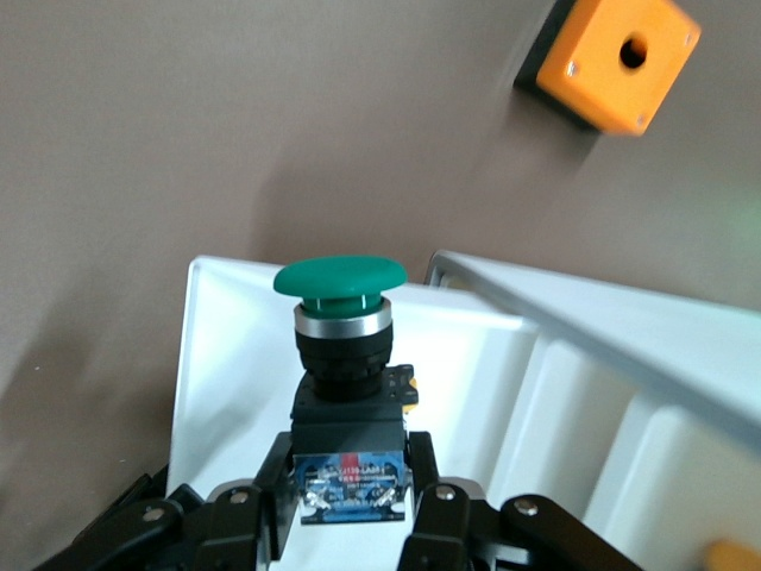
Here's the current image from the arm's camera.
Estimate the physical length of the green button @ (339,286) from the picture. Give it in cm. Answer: 3.5
